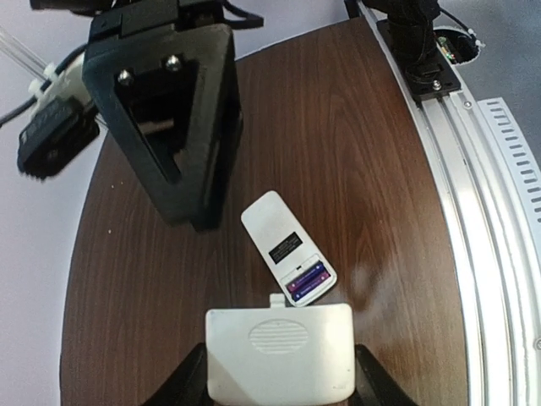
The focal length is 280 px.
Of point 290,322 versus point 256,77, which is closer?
point 290,322

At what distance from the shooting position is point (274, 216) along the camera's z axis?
1.036 feet

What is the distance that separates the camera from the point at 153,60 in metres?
0.097

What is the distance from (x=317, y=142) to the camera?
13.93 inches

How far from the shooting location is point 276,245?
300 millimetres

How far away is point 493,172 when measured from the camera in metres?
0.241

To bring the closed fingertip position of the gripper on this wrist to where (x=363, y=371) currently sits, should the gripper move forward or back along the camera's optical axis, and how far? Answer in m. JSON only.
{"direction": "back", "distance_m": 0.019}

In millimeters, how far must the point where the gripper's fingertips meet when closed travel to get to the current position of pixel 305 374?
15

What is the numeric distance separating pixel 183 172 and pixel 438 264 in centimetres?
24.1

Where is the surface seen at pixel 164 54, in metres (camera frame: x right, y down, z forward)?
(-0.046, -0.063, 0.097)

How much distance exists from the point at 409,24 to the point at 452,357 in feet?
1.218

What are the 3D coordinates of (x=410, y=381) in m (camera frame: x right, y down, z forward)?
(0.121, 0.154, 0.209)

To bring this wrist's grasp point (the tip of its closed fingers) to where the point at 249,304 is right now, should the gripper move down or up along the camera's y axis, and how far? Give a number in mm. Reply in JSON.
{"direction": "down", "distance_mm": 51}

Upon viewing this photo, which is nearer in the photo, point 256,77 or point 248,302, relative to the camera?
point 248,302

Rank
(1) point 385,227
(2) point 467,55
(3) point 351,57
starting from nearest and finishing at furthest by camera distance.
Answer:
1. (1) point 385,227
2. (2) point 467,55
3. (3) point 351,57

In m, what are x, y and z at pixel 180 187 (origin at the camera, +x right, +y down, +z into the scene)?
(-0.039, -0.010, 0.108)

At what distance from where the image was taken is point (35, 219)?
49.3cm

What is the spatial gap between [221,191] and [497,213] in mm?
261

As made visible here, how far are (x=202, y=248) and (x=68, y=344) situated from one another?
15.97 inches

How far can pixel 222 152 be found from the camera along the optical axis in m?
0.170

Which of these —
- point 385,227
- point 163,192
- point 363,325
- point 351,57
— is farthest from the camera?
point 351,57

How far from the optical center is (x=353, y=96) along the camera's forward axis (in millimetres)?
360

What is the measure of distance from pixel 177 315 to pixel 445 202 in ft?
1.140

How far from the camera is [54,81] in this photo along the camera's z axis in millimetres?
123

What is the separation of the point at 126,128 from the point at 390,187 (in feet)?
0.863

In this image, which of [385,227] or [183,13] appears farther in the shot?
[385,227]

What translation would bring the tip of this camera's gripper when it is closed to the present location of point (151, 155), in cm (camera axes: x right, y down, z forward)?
(-5.2, -7.6, 1.3)
